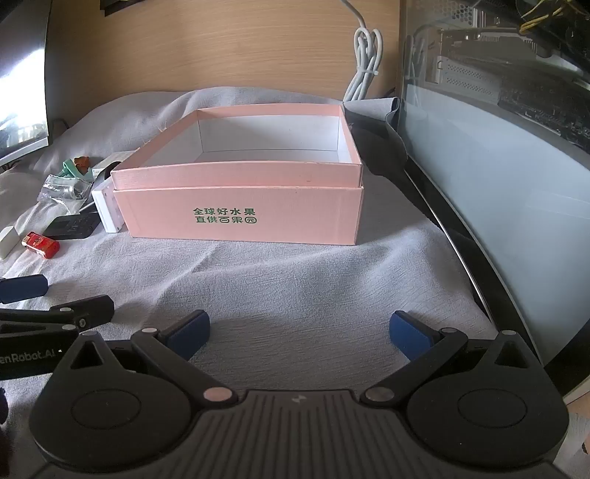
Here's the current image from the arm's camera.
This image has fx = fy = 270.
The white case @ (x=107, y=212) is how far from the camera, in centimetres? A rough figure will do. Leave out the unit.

20

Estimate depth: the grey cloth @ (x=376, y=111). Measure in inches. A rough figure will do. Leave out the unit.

12

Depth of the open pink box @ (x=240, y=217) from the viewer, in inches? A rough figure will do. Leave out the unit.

8

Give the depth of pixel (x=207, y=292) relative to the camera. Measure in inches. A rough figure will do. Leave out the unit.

7

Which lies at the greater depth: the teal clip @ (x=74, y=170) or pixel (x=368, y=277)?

teal clip @ (x=74, y=170)

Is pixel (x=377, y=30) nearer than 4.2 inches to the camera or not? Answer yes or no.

no

